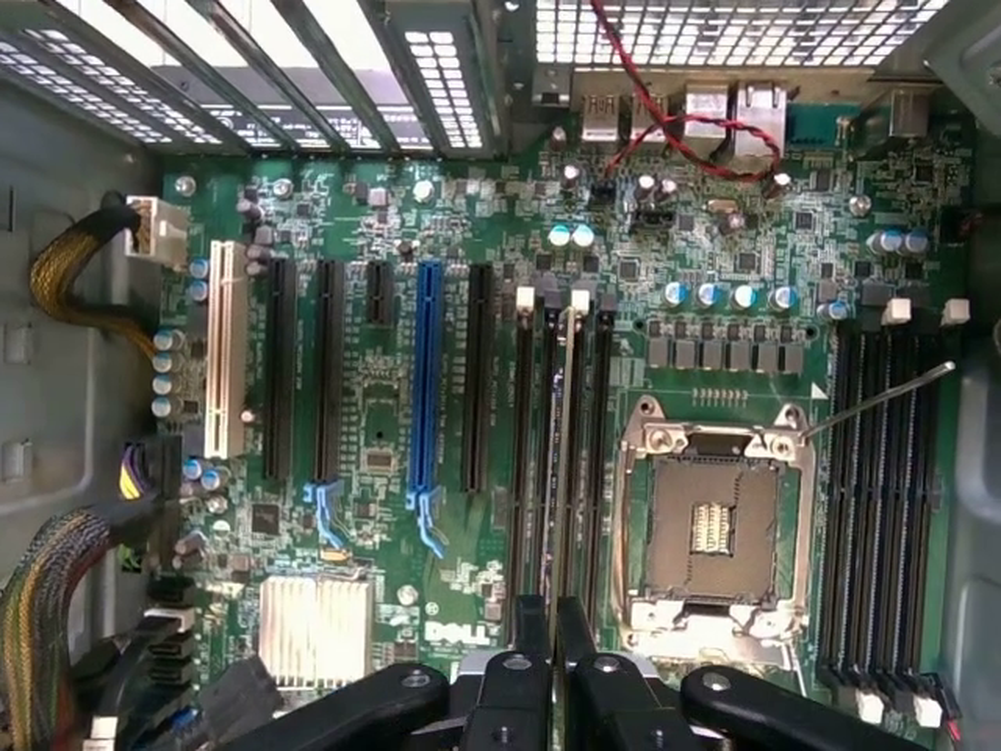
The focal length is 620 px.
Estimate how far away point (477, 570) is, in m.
0.253
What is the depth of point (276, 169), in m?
0.253
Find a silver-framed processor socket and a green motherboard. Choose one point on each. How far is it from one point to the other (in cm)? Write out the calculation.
Silver-framed processor socket: pixel (713, 524), depth ≈ 24.4 cm
Green motherboard: pixel (377, 421), depth ≈ 25.4 cm
Difference in the image plane ≈ 14.2 cm
Depth difference = 25.4 - 24.4 = 1.0 cm
Straight-line distance = √(difference in the image plane² + depth difference²) = √(14.2² + 1.0²) = 14.2 cm
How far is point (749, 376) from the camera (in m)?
0.243
